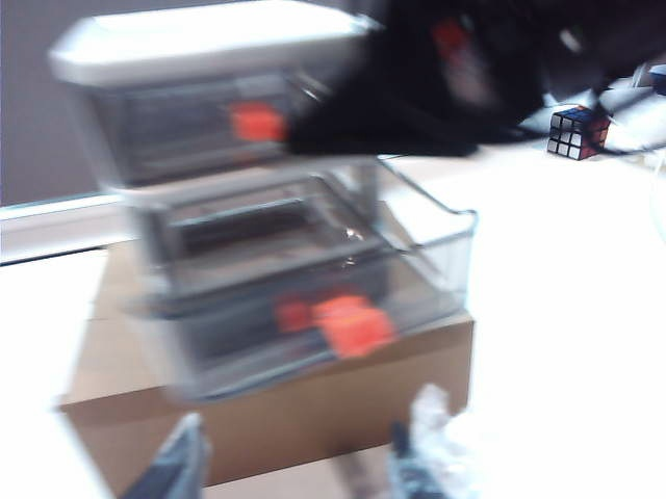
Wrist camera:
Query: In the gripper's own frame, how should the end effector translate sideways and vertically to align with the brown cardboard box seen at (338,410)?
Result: 0.6 cm to the right / 14.7 cm down
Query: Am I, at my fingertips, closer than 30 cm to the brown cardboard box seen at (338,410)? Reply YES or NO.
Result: YES
